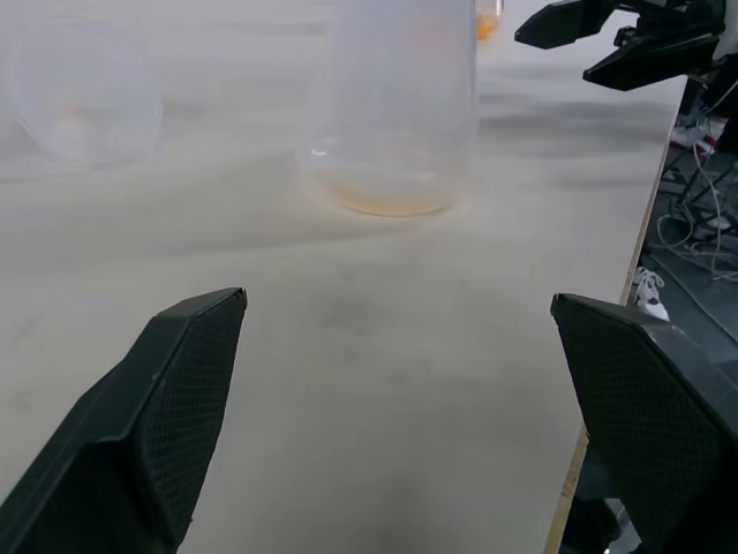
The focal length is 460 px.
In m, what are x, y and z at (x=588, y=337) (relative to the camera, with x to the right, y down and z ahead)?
(0.042, 0.011, 0.087)

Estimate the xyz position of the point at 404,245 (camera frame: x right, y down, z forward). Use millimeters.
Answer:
(16, -15, 203)

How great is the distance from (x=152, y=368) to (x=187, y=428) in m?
0.01

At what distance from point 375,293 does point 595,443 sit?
104 millimetres

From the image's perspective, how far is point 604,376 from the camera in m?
0.08

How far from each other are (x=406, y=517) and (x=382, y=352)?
58 mm

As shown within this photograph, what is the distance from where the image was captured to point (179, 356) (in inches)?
2.60

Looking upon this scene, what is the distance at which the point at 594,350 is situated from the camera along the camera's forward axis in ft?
0.28

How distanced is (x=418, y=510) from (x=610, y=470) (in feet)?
0.15

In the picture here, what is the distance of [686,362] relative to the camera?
0.07 m

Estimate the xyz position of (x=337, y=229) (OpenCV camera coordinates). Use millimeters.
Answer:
(-14, -23, 208)

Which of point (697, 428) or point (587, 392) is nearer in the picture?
point (697, 428)

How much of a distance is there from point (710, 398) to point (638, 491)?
0.77 inches

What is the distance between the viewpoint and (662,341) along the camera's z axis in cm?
7.0

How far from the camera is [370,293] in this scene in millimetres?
176

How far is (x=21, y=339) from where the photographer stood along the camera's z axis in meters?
0.15

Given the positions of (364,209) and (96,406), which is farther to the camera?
(364,209)

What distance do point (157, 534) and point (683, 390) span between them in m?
0.08

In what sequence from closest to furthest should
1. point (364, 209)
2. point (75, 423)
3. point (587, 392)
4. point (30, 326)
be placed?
point (75, 423) → point (587, 392) → point (30, 326) → point (364, 209)

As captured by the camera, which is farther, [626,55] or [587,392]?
[626,55]

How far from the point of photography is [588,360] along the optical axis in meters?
0.09

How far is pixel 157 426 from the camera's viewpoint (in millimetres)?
60

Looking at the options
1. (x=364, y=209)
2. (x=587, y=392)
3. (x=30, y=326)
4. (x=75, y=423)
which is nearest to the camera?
(x=75, y=423)
